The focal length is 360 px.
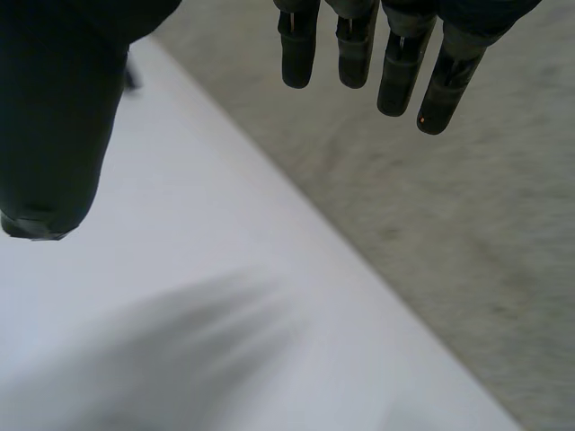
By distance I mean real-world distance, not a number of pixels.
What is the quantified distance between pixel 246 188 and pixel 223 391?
332 mm

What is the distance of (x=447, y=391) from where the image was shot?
46.6cm

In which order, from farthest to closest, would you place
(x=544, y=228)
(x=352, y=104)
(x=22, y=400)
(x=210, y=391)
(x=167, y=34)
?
(x=167, y=34) → (x=352, y=104) → (x=544, y=228) → (x=210, y=391) → (x=22, y=400)

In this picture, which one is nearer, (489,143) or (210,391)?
(210,391)

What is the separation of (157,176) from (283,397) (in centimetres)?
26.1

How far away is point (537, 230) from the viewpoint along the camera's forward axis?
519 mm

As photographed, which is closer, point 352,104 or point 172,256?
point 172,256

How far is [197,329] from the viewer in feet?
0.886

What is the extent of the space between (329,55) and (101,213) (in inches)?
20.71

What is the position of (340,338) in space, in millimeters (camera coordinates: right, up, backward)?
(62, -139, -390)

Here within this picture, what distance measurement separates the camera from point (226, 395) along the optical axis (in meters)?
0.243

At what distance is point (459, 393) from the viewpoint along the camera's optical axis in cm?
48.7

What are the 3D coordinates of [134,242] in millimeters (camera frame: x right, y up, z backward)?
(-125, -25, -295)

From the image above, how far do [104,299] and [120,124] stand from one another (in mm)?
264

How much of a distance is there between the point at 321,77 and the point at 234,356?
1.808 ft

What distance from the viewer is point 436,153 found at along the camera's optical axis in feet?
1.905

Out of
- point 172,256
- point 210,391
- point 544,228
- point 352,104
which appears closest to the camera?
point 210,391

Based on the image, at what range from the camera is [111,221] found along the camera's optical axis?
0.297m

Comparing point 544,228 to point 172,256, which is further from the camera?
point 544,228

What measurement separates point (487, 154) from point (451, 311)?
25.8cm

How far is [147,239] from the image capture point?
0.309 meters

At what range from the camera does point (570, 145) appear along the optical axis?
0.497 m

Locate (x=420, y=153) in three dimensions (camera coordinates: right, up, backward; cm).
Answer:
(22.7, 10.0, -59.3)
